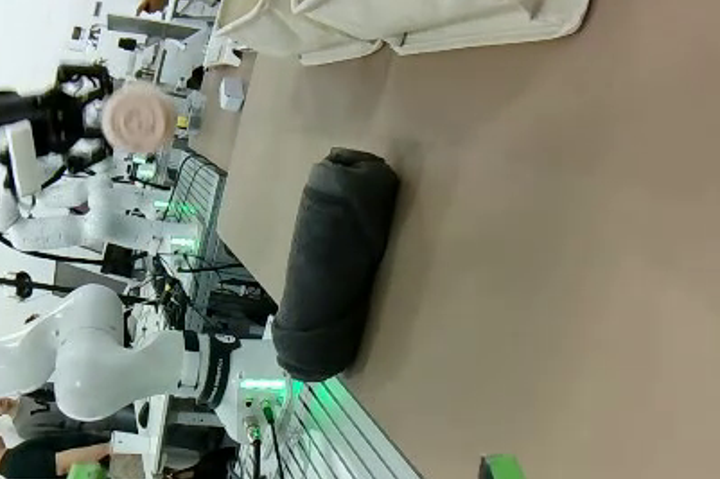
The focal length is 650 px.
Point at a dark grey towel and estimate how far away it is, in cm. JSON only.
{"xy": [345, 214], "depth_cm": 53.8}
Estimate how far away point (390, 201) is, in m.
0.56
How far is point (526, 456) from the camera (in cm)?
36.5
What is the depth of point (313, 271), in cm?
55.7
